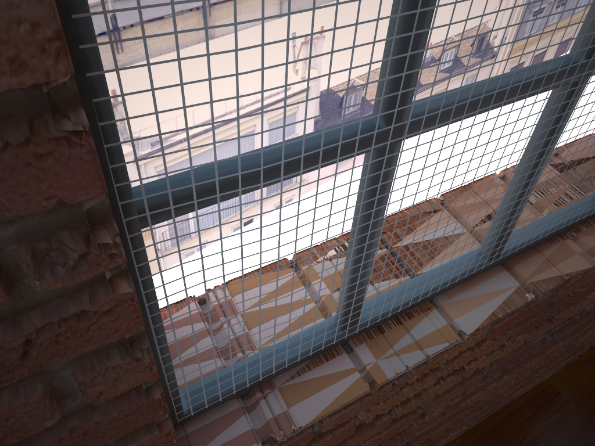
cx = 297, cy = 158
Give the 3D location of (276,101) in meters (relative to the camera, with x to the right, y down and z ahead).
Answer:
(-0.23, -0.64, 5.65)

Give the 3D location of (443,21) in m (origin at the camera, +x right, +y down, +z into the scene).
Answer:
(1.97, -1.86, 6.90)

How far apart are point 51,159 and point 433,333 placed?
71cm

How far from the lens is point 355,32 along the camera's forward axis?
38cm

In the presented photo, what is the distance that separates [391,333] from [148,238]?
512 centimetres

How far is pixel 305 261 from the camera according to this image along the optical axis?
0.91 metres

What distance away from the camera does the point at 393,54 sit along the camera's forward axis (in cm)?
47

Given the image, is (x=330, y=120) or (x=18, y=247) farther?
(x=330, y=120)

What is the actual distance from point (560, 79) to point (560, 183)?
21.5 inches

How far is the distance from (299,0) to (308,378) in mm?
4682

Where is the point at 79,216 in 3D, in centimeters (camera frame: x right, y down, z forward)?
(-13, 3, 30)

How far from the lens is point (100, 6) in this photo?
12.5 feet

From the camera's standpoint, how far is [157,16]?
13.6ft

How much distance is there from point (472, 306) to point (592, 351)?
3.25 ft

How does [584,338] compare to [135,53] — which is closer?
[584,338]

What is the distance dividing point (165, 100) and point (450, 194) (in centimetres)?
398

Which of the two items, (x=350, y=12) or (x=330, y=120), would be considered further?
(x=330, y=120)

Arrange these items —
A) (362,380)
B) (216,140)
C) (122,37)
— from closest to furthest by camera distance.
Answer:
(362,380) < (122,37) < (216,140)

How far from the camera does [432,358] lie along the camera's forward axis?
32.1 inches

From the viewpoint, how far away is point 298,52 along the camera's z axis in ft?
17.9

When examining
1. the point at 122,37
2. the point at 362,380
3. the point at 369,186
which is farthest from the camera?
the point at 122,37

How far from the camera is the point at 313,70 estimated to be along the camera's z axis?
5764 mm

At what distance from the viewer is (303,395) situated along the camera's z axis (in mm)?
733
